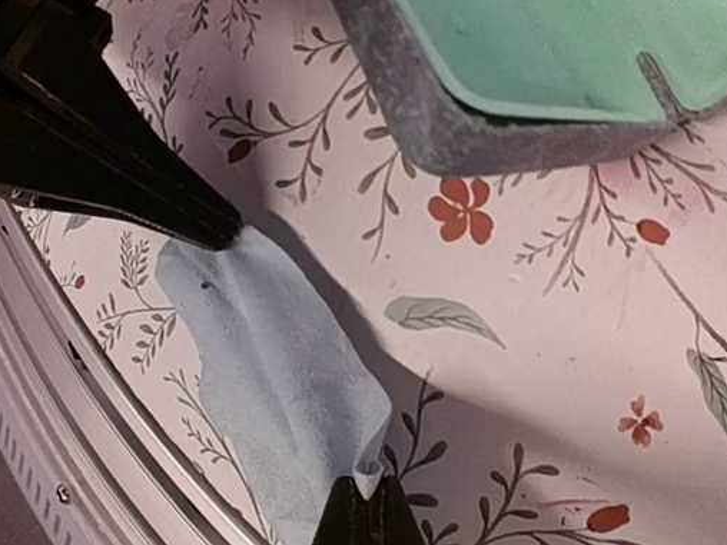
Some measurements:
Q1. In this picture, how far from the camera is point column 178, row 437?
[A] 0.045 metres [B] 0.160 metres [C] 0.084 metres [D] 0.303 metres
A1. B

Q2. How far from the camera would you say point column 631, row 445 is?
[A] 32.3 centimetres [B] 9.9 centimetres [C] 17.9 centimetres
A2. B

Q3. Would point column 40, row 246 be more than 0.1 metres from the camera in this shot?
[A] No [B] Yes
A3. B

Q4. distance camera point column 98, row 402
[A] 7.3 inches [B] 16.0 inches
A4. A

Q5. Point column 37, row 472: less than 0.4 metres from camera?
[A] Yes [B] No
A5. A

